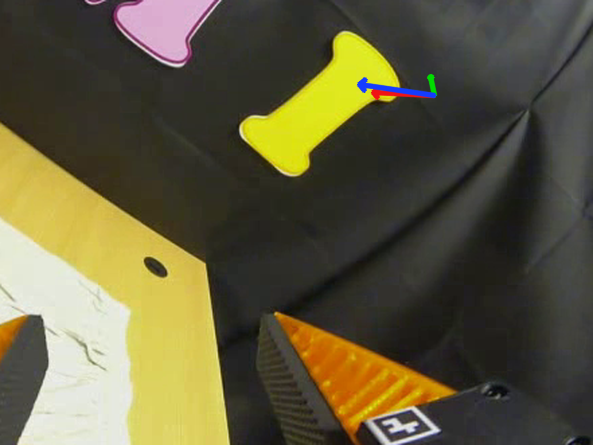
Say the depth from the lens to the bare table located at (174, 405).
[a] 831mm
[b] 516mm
[b] 516mm
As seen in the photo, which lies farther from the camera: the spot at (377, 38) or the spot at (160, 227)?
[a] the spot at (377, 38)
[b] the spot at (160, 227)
[b] the spot at (160, 227)
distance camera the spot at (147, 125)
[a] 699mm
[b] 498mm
[a] 699mm
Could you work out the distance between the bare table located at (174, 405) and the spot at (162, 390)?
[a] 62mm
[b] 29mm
[b] 29mm
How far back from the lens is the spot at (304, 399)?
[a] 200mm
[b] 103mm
[b] 103mm
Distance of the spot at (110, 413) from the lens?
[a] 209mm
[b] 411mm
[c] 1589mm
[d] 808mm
[b] 411mm
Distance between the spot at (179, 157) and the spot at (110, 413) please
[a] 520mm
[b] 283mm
[a] 520mm
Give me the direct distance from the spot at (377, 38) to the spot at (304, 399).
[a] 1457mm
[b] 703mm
[b] 703mm
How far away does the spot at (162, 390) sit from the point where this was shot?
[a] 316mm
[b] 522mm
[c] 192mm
[b] 522mm
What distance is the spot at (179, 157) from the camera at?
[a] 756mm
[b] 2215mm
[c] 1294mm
[a] 756mm
